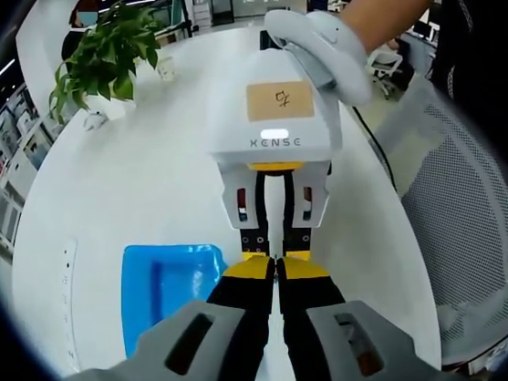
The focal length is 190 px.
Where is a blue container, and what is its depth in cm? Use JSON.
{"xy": [164, 278], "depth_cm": 18.2}
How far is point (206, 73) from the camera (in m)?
0.561
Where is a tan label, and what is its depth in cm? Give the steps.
Position in the image: (290, 98)
Endpoints: (247, 103), (312, 98)
Apparent span = √((312 − 247)² + (103 − 98)²) = 65 px
True span ≈ 2.5 cm
Depth = focal length × true span / apparent span = 190 × 2.5 / 65 = 7.3 cm
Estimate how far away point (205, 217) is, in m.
0.242
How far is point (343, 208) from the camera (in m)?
0.243
